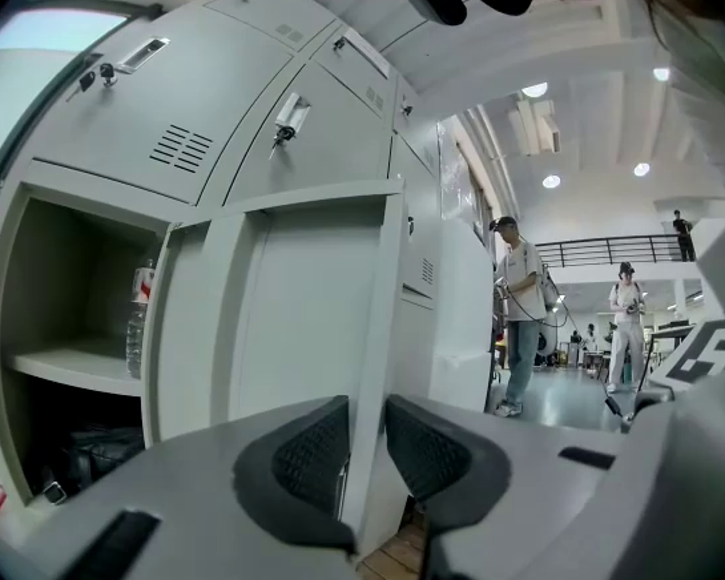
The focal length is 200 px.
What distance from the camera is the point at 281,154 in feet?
0.88

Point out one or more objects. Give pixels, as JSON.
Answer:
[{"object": "bottle", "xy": [141, 321]}]

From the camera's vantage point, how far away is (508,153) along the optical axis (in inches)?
140.30

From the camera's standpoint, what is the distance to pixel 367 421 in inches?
3.85

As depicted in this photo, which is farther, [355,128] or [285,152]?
[355,128]

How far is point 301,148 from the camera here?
29.3 cm

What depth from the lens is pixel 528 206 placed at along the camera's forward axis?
3.99 meters

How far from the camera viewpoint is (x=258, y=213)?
136 mm

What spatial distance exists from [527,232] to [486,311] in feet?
17.94

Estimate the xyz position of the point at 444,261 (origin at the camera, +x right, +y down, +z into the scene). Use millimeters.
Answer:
(273, -97, 639)

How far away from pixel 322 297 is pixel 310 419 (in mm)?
68

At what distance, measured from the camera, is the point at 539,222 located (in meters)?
3.97

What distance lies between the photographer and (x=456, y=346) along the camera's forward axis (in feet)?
1.96

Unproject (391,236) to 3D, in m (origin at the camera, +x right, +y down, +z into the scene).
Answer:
(0.017, -0.031, 0.112)

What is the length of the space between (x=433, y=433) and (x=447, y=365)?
22.61 inches

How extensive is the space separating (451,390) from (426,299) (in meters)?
0.31

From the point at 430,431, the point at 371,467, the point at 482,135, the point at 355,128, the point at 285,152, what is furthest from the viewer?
the point at 482,135

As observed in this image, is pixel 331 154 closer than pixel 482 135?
Yes
